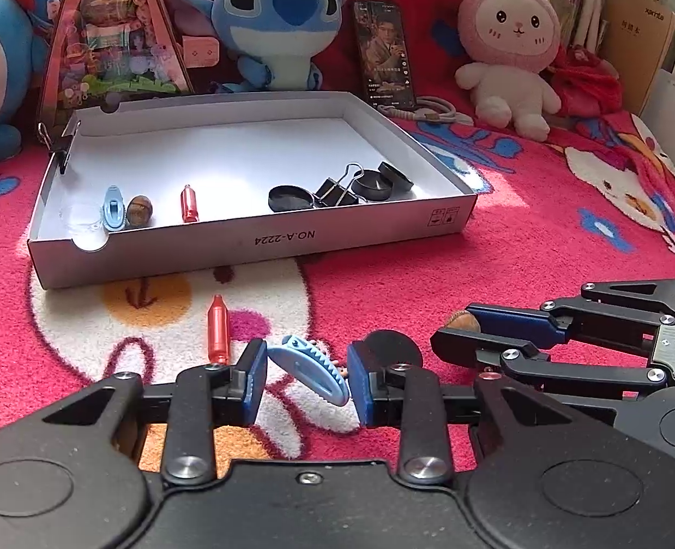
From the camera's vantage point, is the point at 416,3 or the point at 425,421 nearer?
the point at 425,421

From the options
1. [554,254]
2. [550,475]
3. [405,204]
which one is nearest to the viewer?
[550,475]

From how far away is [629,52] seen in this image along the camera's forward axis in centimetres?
53.2

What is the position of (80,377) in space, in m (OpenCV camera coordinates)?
(-0.118, 0.050, 0.157)

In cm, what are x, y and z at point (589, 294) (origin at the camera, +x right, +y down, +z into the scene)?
(13.0, 1.2, 18.0)

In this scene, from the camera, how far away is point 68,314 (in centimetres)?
18.2

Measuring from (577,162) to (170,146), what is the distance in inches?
20.05

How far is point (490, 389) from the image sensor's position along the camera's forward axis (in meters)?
0.09

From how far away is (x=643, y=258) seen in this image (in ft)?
1.12

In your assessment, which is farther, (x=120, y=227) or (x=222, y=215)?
(x=222, y=215)

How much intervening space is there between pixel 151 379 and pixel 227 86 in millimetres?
320

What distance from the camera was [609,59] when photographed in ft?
1.91

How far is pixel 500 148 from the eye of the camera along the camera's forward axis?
0.47 metres

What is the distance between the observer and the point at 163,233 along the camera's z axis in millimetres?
197

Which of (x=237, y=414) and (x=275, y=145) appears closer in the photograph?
(x=237, y=414)

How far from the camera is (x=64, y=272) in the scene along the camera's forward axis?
0.605 feet

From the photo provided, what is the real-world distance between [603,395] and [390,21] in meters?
0.54

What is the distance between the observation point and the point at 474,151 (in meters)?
0.44

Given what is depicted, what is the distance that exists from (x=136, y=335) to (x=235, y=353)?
51 millimetres

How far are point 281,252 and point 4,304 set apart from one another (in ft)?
0.56

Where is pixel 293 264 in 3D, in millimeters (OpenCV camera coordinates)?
(-27, -6, 246)

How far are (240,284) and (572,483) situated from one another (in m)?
0.20

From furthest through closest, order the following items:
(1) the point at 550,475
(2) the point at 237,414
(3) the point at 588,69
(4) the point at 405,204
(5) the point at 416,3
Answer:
1. (3) the point at 588,69
2. (5) the point at 416,3
3. (4) the point at 405,204
4. (2) the point at 237,414
5. (1) the point at 550,475
